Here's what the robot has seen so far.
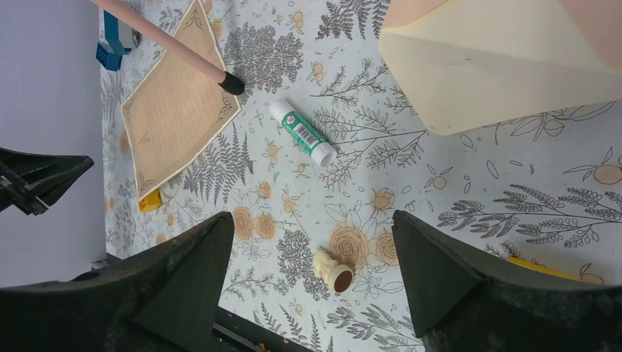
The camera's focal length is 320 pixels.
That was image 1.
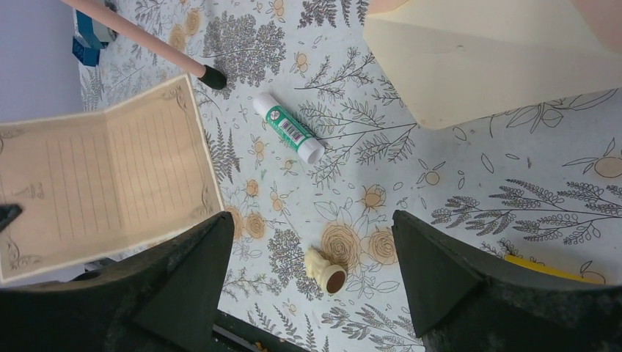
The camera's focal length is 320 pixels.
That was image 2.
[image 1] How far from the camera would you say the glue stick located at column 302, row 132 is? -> 28.2 centimeters
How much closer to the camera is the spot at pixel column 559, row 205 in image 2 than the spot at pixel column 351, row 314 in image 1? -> 10.5 centimeters
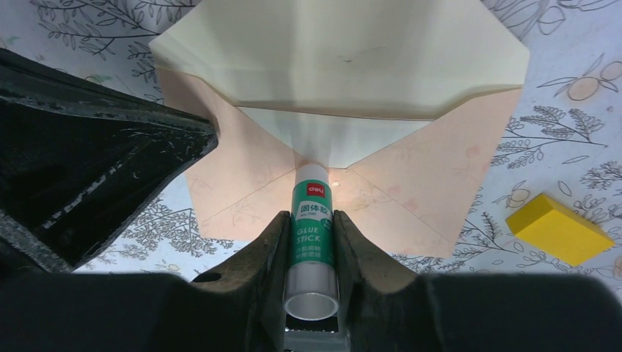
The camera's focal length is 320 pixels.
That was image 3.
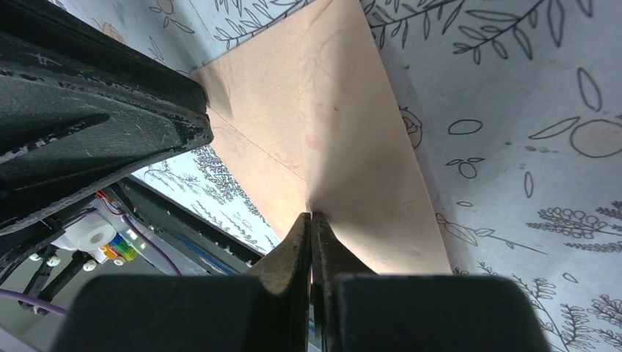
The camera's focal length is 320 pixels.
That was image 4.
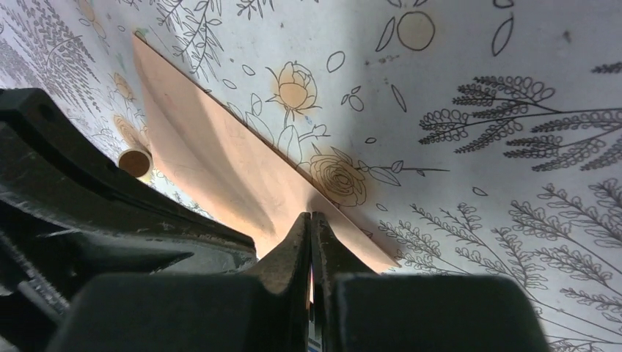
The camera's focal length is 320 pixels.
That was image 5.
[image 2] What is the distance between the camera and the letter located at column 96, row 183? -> 37.2 centimeters
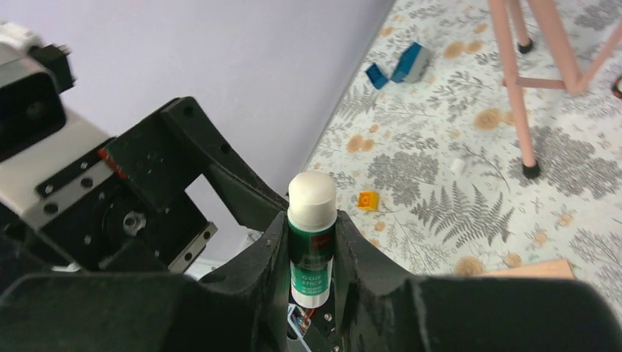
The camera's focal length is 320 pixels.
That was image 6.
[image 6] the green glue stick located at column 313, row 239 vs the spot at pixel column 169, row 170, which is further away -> the spot at pixel column 169, row 170
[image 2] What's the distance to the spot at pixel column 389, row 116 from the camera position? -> 22.9 centimeters
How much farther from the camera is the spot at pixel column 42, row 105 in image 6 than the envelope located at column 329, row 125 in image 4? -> 4.9 centimeters
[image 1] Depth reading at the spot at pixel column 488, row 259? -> 8.7 centimeters
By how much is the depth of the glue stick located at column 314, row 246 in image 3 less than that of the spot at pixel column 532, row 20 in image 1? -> 6.6 centimeters
